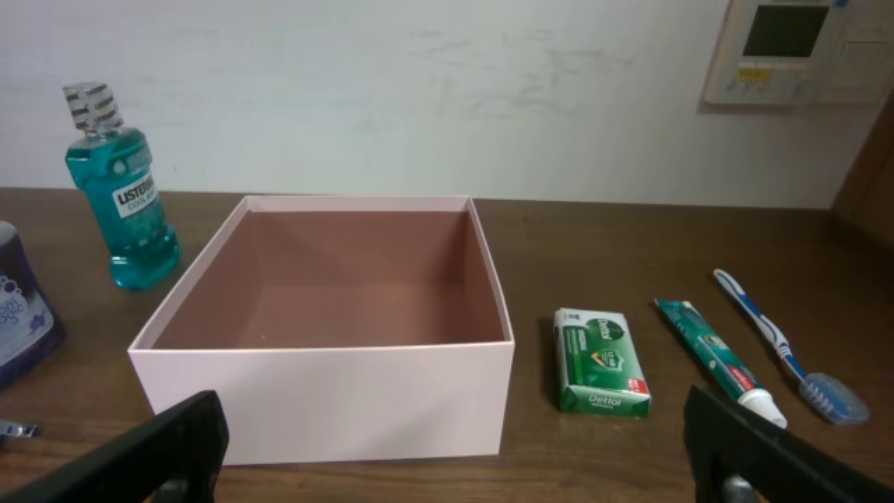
For a person standing where the camera is and facing the same way, which hand, right or left, is nearer to the toothpaste tube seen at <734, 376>?
Right.

To protect a centred gripper from the green packet seen at <601, 375>, on which side should a bumper pad go, left or right?
Right.

Taking x to grow rightward, would the offset dx = x_centre - x_object for the green packet seen at <601, 375> be negative or positive?
Negative.

